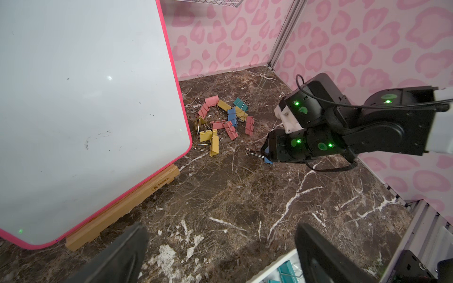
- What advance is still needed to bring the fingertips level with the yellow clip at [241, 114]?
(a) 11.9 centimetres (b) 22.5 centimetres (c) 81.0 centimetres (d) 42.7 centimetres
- d
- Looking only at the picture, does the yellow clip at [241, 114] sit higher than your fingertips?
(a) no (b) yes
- b
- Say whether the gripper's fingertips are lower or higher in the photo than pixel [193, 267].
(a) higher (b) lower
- a
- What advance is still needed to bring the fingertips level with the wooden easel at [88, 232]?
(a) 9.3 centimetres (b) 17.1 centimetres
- a
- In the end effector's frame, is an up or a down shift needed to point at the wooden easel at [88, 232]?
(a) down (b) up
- a
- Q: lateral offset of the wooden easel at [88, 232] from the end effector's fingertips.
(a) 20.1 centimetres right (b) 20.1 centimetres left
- b
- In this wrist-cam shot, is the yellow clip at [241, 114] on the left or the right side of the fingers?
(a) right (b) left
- a
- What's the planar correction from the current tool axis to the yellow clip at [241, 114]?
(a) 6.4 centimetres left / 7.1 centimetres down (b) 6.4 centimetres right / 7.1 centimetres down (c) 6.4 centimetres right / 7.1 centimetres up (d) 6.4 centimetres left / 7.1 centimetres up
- b
